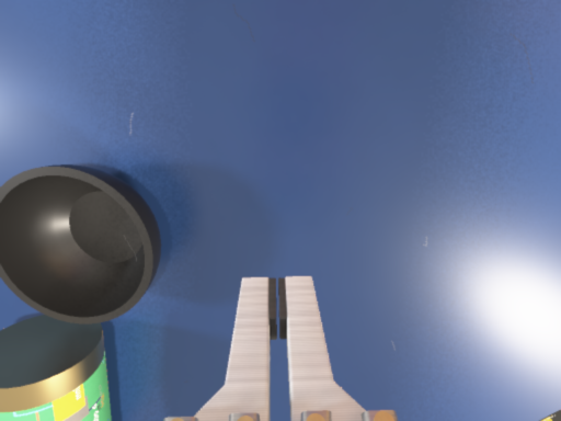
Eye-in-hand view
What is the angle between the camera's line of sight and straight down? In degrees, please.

~17 degrees

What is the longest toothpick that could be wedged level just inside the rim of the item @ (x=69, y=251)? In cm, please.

~7.8 centimeters

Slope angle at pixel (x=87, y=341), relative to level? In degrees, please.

~90 degrees

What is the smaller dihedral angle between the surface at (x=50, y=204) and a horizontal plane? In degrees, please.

~51 degrees

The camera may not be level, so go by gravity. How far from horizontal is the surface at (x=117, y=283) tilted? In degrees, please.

~56 degrees

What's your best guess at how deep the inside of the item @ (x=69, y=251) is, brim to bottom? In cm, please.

~3.5 centimeters

